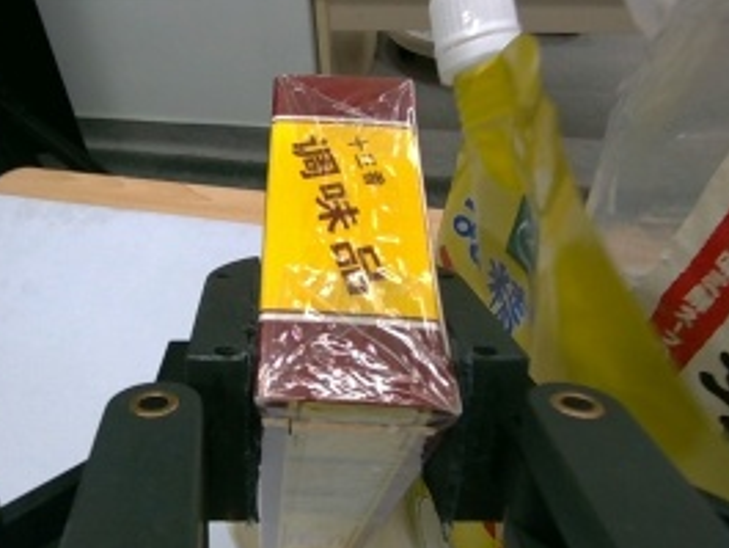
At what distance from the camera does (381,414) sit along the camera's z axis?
75 millimetres

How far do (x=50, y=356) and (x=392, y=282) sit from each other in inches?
12.61

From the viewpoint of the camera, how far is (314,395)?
0.237ft

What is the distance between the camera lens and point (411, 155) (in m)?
0.097

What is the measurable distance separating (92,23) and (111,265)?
1.236m

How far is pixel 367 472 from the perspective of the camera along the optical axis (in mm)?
88

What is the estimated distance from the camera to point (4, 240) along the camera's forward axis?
1.349 feet

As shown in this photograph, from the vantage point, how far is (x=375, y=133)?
3.85 inches

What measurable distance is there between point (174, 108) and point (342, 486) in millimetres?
1563

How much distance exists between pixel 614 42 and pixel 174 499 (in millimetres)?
2105

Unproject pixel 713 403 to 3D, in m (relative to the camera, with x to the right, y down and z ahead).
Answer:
(0.081, 0.031, 0.154)

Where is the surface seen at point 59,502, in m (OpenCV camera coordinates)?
(-0.034, 0.026, 0.063)

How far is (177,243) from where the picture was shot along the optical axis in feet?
1.327

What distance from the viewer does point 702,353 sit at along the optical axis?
151 millimetres

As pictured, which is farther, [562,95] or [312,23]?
[562,95]

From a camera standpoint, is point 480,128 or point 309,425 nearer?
point 309,425
